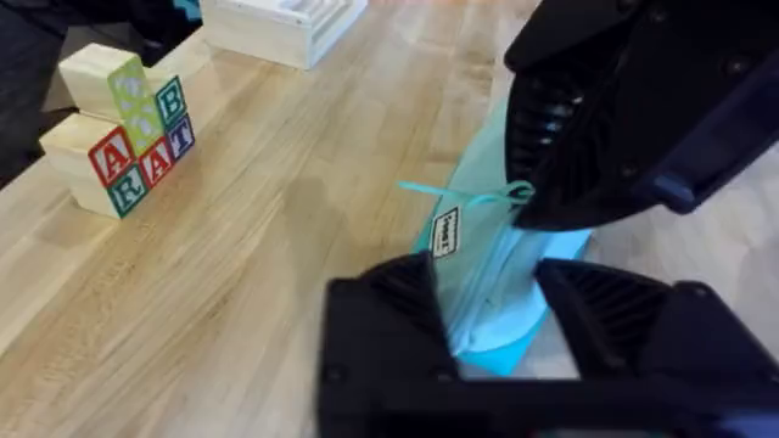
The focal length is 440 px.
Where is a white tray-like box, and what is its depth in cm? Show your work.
Position in the image: (282, 22)
Endpoints: (206, 34), (341, 34)
Span in pixels = 341 - 206 = 135 px
Physical span ~ 13.7 cm
Distance from the camera = focal length * physical span / span in pixels = 440 * 13.7 / 135 = 44.7 cm
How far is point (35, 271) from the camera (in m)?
0.26
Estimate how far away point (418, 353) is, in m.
0.11
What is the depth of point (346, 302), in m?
0.13
